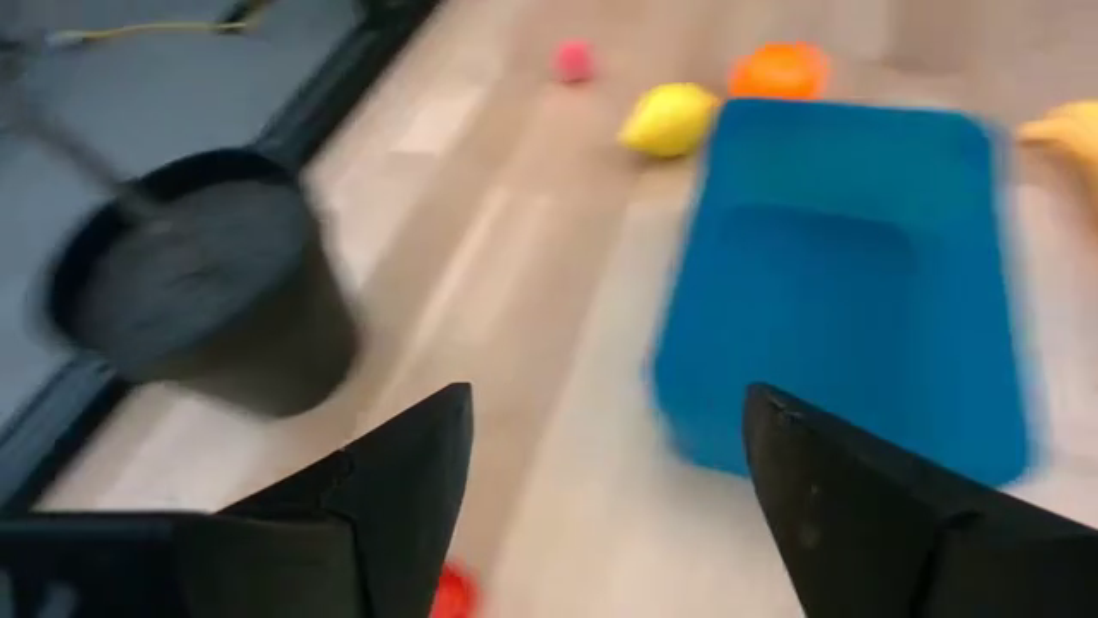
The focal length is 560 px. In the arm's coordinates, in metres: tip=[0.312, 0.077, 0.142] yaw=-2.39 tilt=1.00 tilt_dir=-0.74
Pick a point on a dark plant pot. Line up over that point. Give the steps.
Dark plant pot: at (268, 361)
Where the gripper would land: (626, 579)
Offset right in the picture ≈ -0.148 m
Offset up in the picture ≈ 0.081 m
Picture right, in the arm's axes = (cos(yaw), sin(yaw)) = (cos(-2.39), sin(-2.39)) = (-0.731, -0.683)
Picture up, in the arm's axes = (-sin(yaw), cos(yaw)) = (0.683, -0.731)
Move = offset right × picture right + offset up × picture up = -0.148 × (-0.731, -0.683) + 0.081 × (0.683, -0.731) = (0.164, 0.042) m
Target = tip + move = (0.312, 0.077) + (0.164, 0.042) = (0.476, 0.119) m
Distance to move = √(0.164² + 0.042²) = 0.169 m
Lined up to begin with (within 0.02 m)? 0.169 ≥ 0.02, so no
